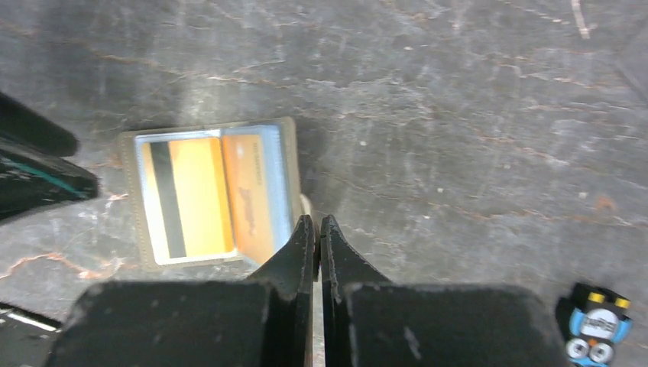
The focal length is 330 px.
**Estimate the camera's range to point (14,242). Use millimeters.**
242 mm

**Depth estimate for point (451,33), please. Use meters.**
0.24 m

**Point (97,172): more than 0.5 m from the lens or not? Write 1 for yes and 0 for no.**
0

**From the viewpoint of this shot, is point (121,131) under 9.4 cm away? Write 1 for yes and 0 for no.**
0

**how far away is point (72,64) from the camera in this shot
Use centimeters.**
22 cm

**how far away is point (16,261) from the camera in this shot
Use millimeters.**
244 mm

